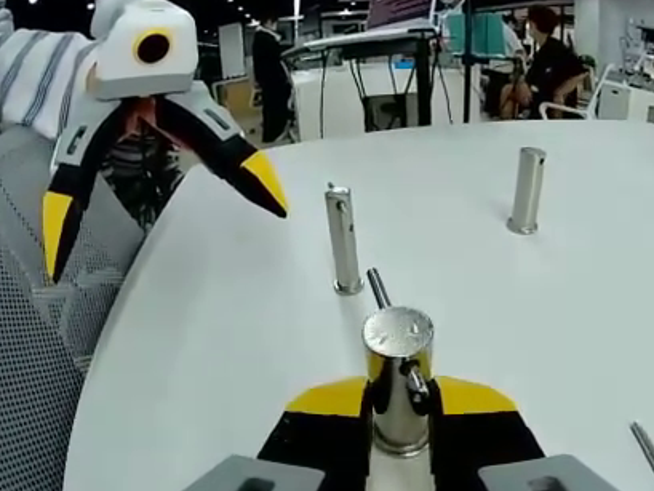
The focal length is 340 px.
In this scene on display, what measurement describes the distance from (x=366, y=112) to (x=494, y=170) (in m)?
1.736

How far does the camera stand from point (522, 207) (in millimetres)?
221

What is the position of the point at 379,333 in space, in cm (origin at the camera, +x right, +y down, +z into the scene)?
(1.4, 2.4, 8.8)

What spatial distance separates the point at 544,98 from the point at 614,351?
2.131m

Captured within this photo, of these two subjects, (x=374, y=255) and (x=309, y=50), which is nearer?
(x=374, y=255)

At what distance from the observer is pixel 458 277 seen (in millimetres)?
198

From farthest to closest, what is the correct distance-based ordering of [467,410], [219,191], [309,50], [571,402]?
[309,50] → [219,191] → [571,402] → [467,410]

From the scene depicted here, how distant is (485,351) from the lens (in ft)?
0.482

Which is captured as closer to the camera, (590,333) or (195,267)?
(590,333)

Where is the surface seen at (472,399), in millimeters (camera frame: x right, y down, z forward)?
(43, 49, 90)

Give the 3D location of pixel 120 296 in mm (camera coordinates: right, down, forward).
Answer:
(-163, 41, 227)

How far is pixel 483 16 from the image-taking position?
4.445 ft

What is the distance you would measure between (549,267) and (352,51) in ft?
1.898

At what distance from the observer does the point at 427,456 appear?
10.9cm

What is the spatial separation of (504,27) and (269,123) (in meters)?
2.688

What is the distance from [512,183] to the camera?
30.8 cm

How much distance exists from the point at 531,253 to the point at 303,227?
180 mm

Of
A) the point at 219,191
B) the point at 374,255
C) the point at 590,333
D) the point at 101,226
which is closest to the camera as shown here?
the point at 590,333

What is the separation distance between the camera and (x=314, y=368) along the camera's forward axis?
0.515ft

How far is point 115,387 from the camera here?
153 millimetres

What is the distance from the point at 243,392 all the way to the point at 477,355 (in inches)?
4.47

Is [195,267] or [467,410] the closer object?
[467,410]

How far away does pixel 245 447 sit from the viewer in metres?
0.123
